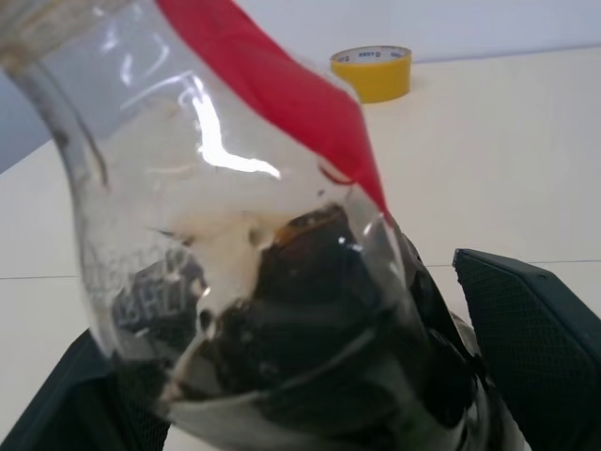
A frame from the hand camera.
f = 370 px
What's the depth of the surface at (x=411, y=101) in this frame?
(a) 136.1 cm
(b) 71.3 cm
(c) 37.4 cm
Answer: (c) 37.4 cm
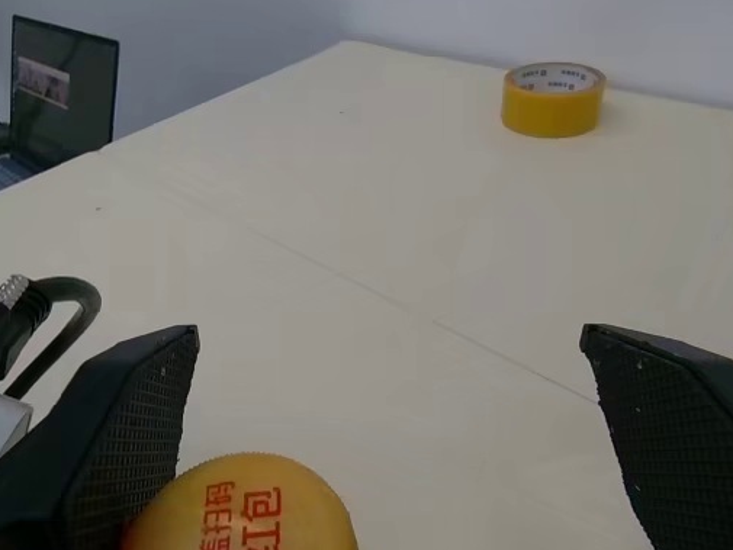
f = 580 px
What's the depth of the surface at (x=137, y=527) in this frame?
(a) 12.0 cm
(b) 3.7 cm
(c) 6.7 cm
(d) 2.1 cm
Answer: (c) 6.7 cm
